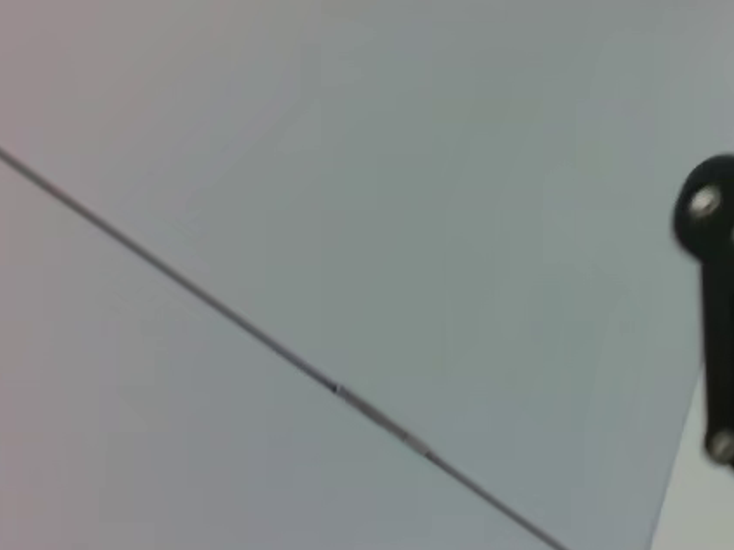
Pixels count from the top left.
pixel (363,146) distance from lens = 43.2 centimeters.
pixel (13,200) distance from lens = 35.9 centimeters.
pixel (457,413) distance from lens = 42.8 centimeters.
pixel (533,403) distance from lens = 44.9 centimeters.
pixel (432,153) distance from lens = 45.0 centimeters.
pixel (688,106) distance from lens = 54.5 centimeters.
